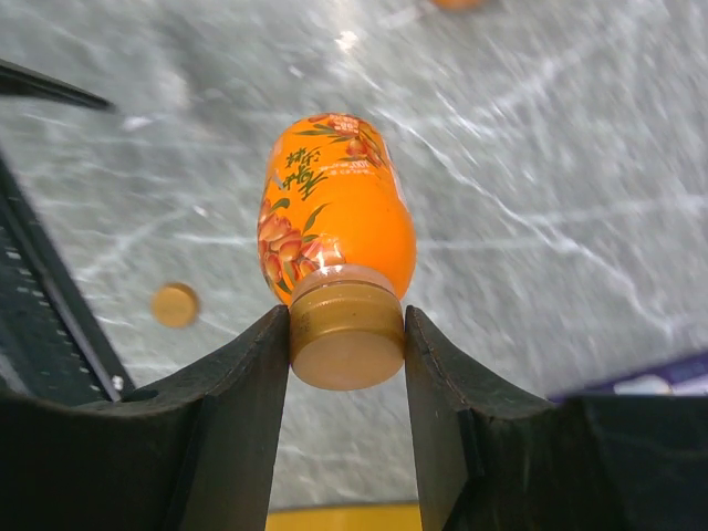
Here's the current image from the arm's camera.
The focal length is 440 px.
Which is the closer of the two, the bottle seen at x=335, y=224 or the cap seen at x=345, y=321?
a) the bottle b) the cap

b) the cap

How much jaw opening does the bottle seen at x=335, y=224 require?
a) 0.038 m b) 0.062 m c) 0.101 m

b) 0.062 m

